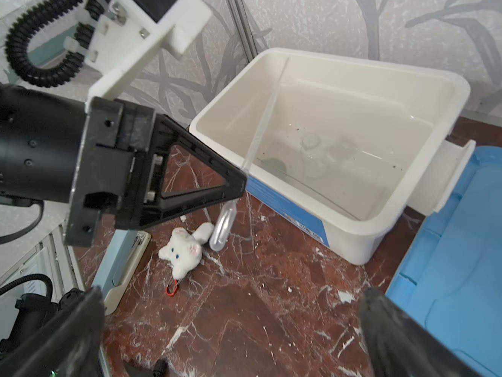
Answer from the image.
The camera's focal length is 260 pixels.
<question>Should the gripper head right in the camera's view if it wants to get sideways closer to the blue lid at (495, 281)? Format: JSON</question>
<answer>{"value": "yes"}</answer>
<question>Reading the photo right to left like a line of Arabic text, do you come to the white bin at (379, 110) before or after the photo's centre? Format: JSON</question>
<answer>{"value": "before"}</answer>
